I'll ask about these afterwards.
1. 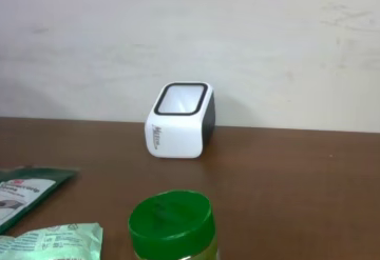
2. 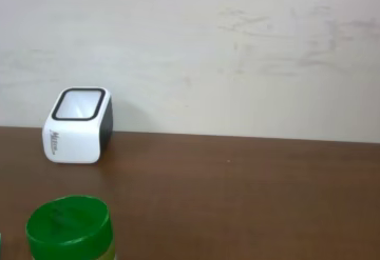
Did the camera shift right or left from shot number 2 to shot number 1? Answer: Left.
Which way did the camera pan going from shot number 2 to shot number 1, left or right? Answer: Left.
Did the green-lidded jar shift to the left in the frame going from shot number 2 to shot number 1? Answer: No.
